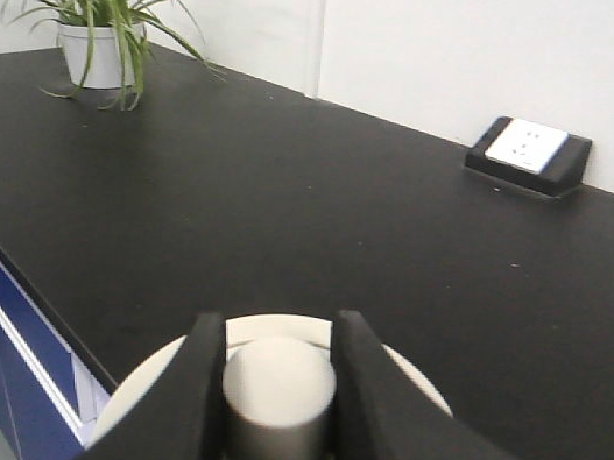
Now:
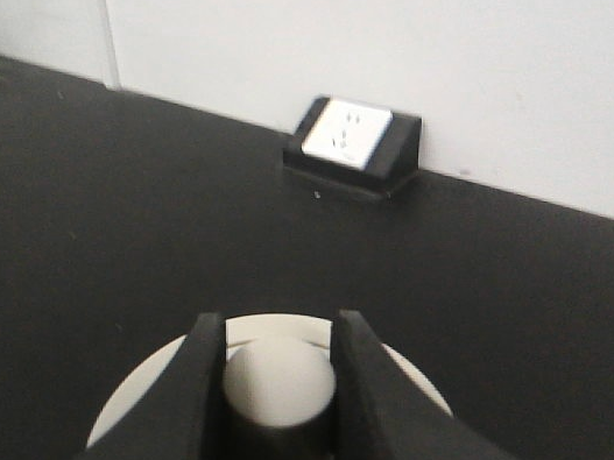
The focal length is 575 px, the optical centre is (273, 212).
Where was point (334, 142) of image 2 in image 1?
[515, 151]
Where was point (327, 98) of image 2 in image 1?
[510, 118]
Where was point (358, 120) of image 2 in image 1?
[537, 136]
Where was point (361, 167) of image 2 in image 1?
[537, 171]
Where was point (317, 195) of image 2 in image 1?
[496, 189]
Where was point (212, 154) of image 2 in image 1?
[403, 151]
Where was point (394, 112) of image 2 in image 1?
[569, 133]
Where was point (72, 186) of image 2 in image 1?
[298, 157]
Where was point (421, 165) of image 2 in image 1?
[585, 181]
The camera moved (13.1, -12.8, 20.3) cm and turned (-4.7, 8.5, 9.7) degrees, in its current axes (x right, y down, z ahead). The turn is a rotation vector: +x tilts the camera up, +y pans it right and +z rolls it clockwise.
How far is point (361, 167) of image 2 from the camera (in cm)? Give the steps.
In image 1: (537, 171)
Lens distortion: small
Without the rotation = (537, 171) rotated by (4.7, -8.5, -9.7) degrees = (429, 92)
Parallax in y = 92 − 167 = -75 px
Pixels from centre = 92 − 212 = -120 px
Depth = (focal length × move down − pixels from centre × move ahead) / parallax = (575 × (-12.8) − (-120) × 20.3) / (-75) = (-7360 − (-2436)) / (-75) = -4924 / (-75) = 65.7 cm
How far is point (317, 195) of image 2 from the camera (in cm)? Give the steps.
In image 1: (496, 189)
Lens distortion: small
Without the rotation = (496, 189) rotated by (4.7, -8.5, -9.7) degrees = (394, 115)
Parallax in y = 115 − 195 = -80 px
Pixels from centre = 115 − 212 = -97 px
Depth = (focal length × move down − pixels from centre × move ahead) / parallax = (575 × (-12.8) − (-97) × 20.3) / (-80) = (-7360 − (-1969.1)) / (-80) = -5390.9 / (-80) = 67.4 cm
